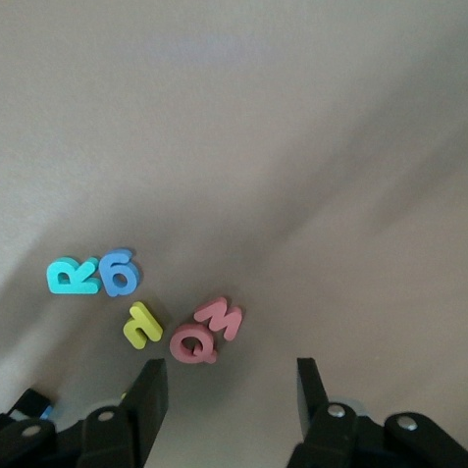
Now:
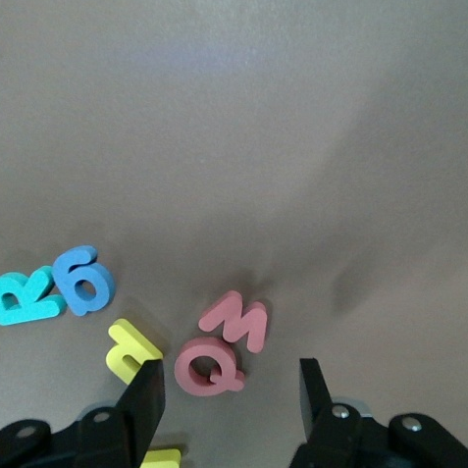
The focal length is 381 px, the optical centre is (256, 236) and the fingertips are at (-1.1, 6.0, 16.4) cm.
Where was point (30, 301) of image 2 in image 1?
[78, 281]
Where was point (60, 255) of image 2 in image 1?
[107, 254]
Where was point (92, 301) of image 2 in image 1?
[123, 288]
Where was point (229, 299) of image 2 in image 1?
[218, 303]
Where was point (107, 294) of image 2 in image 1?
[134, 286]
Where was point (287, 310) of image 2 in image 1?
[256, 314]
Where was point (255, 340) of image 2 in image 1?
[230, 332]
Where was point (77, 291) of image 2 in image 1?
[113, 280]
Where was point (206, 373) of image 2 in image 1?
[191, 347]
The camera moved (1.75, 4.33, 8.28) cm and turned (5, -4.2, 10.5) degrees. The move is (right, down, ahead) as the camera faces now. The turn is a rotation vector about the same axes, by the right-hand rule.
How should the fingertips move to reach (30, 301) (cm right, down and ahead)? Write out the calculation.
Match in image 1: (78, 281)
Lens distortion: small
With the camera's turn undone = (78, 281) rotated by (-5, 4.2, -10.5) degrees = (122, 342)
Disparity in x = 122 − 30 = 92 px
Pixels from centre = 122 − 256 = -134 px
Depth = (focal length × move right − pixels from centre × move ahead) / disparity = (381 × 1.75 − (-134) × 8.28) / 92 = (666.75 − (-1109.52)) / 92 = 1776.27 / 92 = 19.3 cm
Right of the camera = (x − centre x) × depth / focal length = (30 − 256) × 19.3 / 381 = -11.4 cm
Down from the camera = (y − centre y) × depth / focal length = (301 − 236) × 19.3 / 381 = 3.3 cm
Offset = (right, down, depth) − fingertips = (-11.4, 3.3, 19.3) − (-1.1, 6.0, 16.4) = (-10.3, -2.7, 2.9) cm
Is that point where the fingertips would close? no
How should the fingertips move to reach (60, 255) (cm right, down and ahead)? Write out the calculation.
Match in image 1: (107, 254)
Lens distortion: small
With the camera's turn undone = (107, 254) rotated by (-5, 4.2, -10.5) degrees = (145, 311)
Disparity in x = 145 − 60 = 85 px
Pixels from centre = 145 − 256 = -111 px
Depth = (focal length × move right − pixels from centre × move ahead) / disparity = (381 × 1.75 − (-111) × 8.28) / 85 = (666.75 − (-919.08)) / 85 = 1585.83 / 85 = 18.7 cm
Right of the camera = (x − centre x) × depth / focal length = (60 − 256) × 18.7 / 381 = -9.6 cm
Down from the camera = (y − centre y) × depth / focal length = (255 − 236) × 18.7 / 381 = 0.9 cm
Offset = (right, down, depth) − fingertips = (-9.6, 0.9, 18.7) − (-1.1, 6.0, 16.4) = (-8.5, -5.1, 2.3) cm
Is that point where the fingertips would close? no
